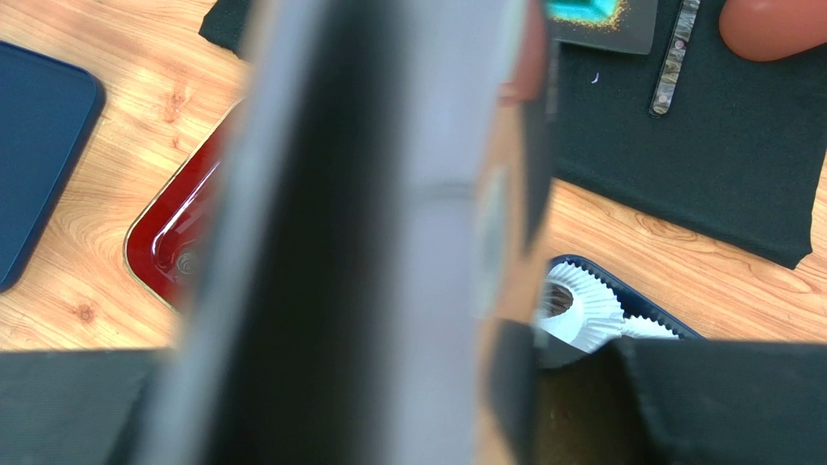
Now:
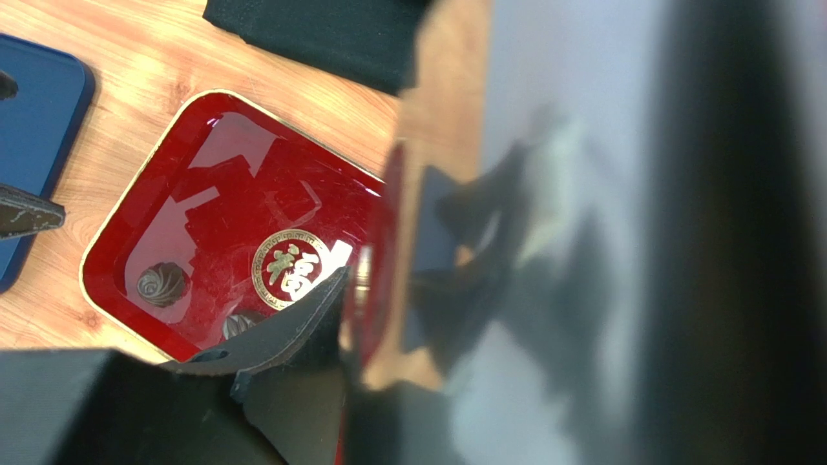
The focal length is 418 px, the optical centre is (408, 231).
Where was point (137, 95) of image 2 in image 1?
[134, 104]
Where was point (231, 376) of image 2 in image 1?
on the gripper
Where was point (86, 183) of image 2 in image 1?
[83, 185]
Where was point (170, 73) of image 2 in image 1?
[166, 84]
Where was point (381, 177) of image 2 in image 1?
hidden
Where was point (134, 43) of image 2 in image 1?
[133, 56]
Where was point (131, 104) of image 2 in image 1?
[129, 112]
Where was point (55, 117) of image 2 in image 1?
[55, 123]
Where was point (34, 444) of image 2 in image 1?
on the gripper
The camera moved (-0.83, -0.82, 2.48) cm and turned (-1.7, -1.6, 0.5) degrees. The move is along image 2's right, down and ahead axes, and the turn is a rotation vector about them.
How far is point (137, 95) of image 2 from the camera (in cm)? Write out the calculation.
Match in image 1: (134, 104)
Lens distortion: small
Corrected for the turn = (134, 104) rotated by (1.7, 1.6, -0.5) degrees = (147, 95)
Disparity in x = 147 − 137 = 10 px
Pixels from centre = 147 − 408 = -261 px
Depth = (focal length × move right − pixels from centre × move ahead) ÷ disparity = (418 × (-0.83) − (-261) × 2.48) ÷ 10 = (-346.94 − (-647.28)) ÷ 10 = 300.34 ÷ 10 = 30.0 cm
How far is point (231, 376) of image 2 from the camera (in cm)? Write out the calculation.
Match in image 1: it moves with the camera, so can't triangulate
Estimated depth ≈ 5.0 cm
